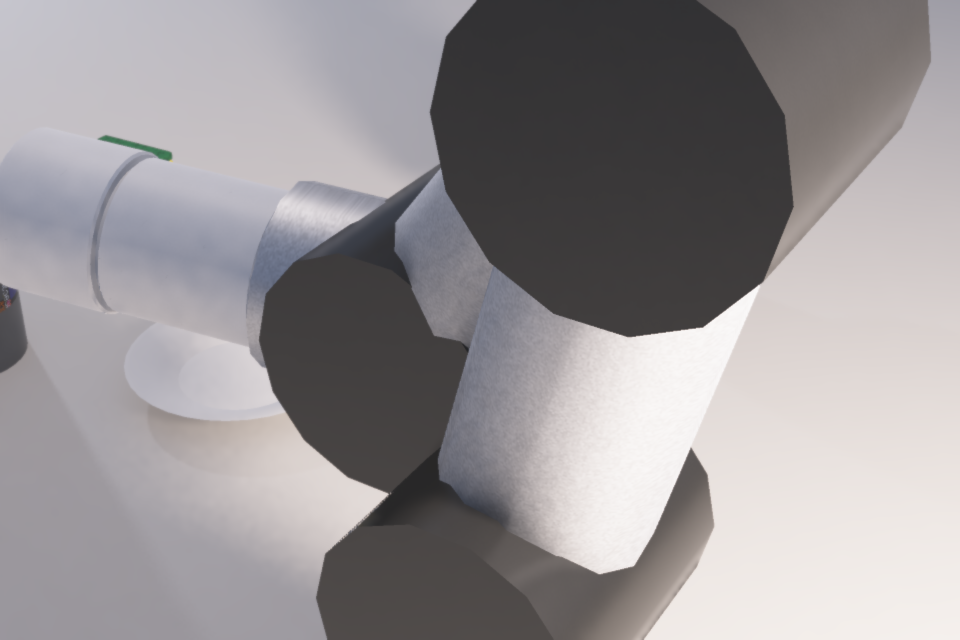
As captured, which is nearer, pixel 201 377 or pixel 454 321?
pixel 454 321

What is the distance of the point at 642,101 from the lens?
367 millimetres

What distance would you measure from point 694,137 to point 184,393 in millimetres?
595

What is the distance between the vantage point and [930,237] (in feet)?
3.58

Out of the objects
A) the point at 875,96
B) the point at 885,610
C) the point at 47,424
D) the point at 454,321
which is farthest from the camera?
the point at 47,424

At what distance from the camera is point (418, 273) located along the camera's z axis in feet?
1.70

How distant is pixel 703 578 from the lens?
76.8 centimetres

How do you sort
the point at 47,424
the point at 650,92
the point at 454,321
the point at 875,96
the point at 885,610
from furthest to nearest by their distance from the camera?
1. the point at 47,424
2. the point at 885,610
3. the point at 454,321
4. the point at 875,96
5. the point at 650,92

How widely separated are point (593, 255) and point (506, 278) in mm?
59

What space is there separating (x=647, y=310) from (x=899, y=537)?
456mm

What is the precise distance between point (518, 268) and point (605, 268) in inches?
1.09

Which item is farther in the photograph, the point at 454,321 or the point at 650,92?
the point at 454,321

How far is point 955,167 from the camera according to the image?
1194 mm

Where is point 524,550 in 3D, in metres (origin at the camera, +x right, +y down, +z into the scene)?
(0.014, 0.074, 0.481)

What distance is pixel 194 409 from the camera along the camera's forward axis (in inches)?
34.43

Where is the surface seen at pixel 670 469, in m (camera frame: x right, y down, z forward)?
(0.061, 0.048, 0.478)

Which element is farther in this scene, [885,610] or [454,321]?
[885,610]

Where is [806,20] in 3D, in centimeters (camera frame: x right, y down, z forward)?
(8.1, -7.5, 37.1)

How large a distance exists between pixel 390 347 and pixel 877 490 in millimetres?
393

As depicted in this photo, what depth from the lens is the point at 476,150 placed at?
400 millimetres

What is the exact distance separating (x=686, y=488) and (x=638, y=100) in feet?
0.70

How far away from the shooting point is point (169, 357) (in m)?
0.93

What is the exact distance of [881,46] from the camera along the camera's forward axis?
1.317 ft
